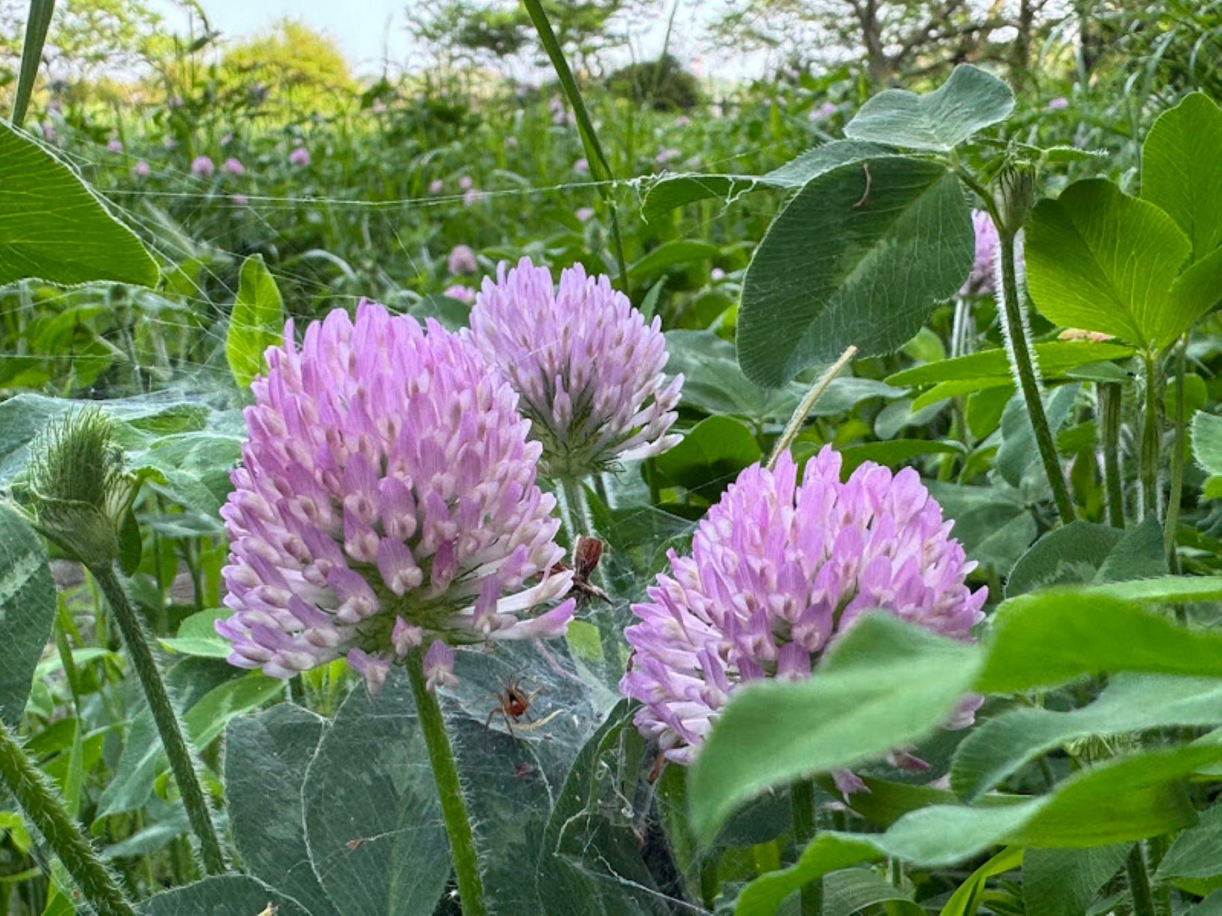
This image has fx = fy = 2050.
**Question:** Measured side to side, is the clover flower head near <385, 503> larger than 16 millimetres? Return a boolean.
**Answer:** True

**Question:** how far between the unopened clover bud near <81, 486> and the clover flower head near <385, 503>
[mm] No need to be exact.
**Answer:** 38 millimetres.

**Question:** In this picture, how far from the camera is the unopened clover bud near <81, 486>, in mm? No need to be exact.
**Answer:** 181 millimetres.

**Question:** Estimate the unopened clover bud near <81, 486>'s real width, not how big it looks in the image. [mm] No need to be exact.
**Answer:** 9 millimetres.

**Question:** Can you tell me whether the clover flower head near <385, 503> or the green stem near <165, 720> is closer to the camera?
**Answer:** The clover flower head.

